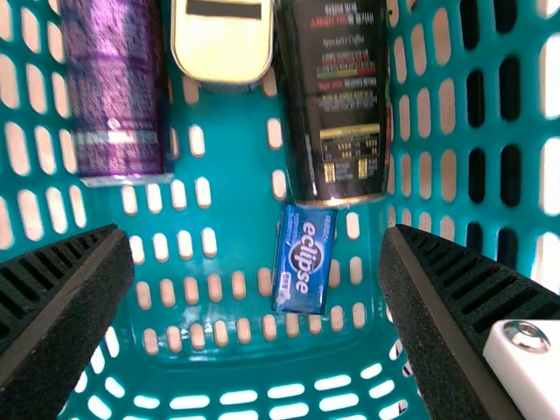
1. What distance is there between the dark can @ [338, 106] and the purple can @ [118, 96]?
~12.2 cm.
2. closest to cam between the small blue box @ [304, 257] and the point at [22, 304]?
The point at [22, 304].
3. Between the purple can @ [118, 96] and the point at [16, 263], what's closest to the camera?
The point at [16, 263].
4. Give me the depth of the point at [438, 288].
~8.3 cm.
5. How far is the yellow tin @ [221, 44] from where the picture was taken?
~19.5 cm.
